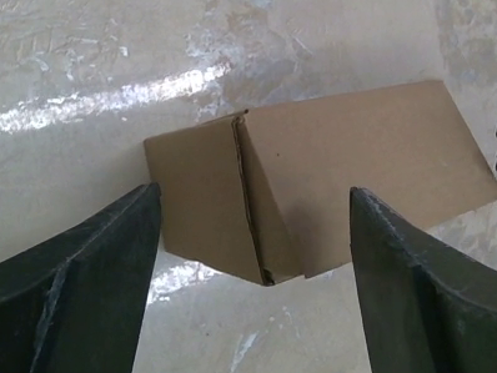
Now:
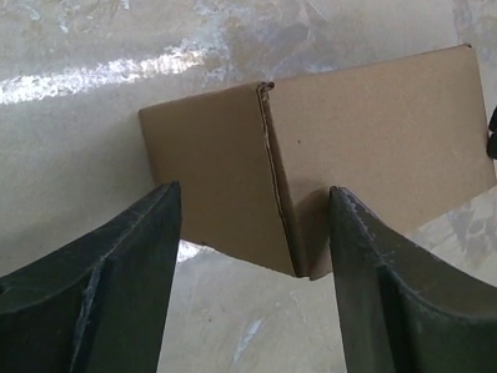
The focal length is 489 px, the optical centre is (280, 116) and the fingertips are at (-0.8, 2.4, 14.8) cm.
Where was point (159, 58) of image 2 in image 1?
[156, 97]
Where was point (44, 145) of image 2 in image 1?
[54, 180]
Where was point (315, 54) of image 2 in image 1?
[302, 85]
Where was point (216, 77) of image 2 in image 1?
[208, 112]
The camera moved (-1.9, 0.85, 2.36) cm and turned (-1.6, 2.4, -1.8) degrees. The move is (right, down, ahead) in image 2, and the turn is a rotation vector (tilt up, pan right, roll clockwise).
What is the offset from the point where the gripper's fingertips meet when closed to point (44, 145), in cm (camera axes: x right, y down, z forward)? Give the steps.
In image 1: (54, 180)
Lens distortion: small
Corrected for the turn = (54, 180) rotated by (1.6, -2.4, 1.8) degrees = (28, 160)
Shift in x = 28 - 44 = -16 px
Pixels from centre = 28 - 280 = -252 px
Depth = (focal length * move right - pixels from centre * move ahead) / shift = (489 * (-1.9) - (-252) * 2.36) / (-16) = (-929.1 - (-594.72)) / (-16) = -334.38 / (-16) = 20.9 cm
Right of the camera = (x - centre x) * depth / focal length = (44 - 280) * 20.9 / 489 = -10.1 cm
Down from the camera = (y - centre y) * depth / focal length = (145 - 116) * 20.9 / 489 = 1.2 cm
Offset = (right, down, depth) - fingertips = (-10.1, 1.2, 20.9) - (-0.8, 2.4, 14.8) = (-9.3, -1.2, 6.1) cm
If I closed now, would that point be between the fingertips? no
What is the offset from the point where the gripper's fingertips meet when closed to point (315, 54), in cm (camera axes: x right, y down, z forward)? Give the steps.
In image 1: (302, 85)
Lens distortion: small
Corrected for the turn = (302, 85) rotated by (1.6, -2.4, 1.8) degrees = (283, 72)
Shift in x = 283 - 315 = -32 px
Pixels from centre = 283 - 280 = 3 px
Depth = (focal length * move right - pixels from centre * move ahead) / shift = (489 * (-1.9) - 3 * 2.36) / (-32) = (-929.1 - 7.08) / (-32) = -936.18 / (-32) = 29.3 cm
Right of the camera = (x - centre x) * depth / focal length = (315 - 280) * 29.3 / 489 = 2.1 cm
Down from the camera = (y - centre y) * depth / focal length = (54 - 116) * 29.3 / 489 = -3.7 cm
Offset = (right, down, depth) - fingertips = (2.1, -3.7, 29.3) - (-0.8, 2.4, 14.8) = (2.9, -6.1, 14.5) cm
If I closed now, would that point be between the fingertips? no
